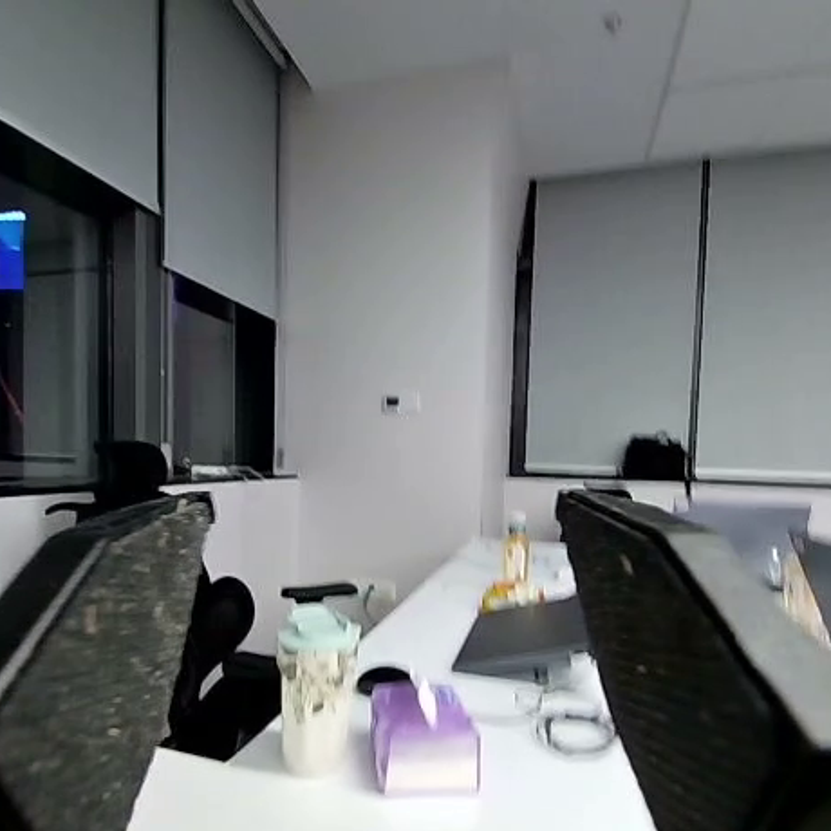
Would the small purple tissue box at (425,741) make it through a 8.2in-wide passage?
[1] No [2] Yes
2

How far does the camera sit from the mint-green lid at (318,629)?
[1] 10in [2] 22in
2

From the white table at (532,822), how far is the small purple tissue box at (425,741)?
[1] 9in [2] 4in
2

